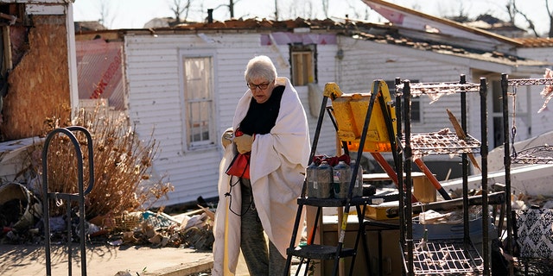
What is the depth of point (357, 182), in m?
6.016
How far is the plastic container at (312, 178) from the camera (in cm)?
602.1
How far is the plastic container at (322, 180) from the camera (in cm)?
595.7
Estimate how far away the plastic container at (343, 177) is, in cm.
596.1
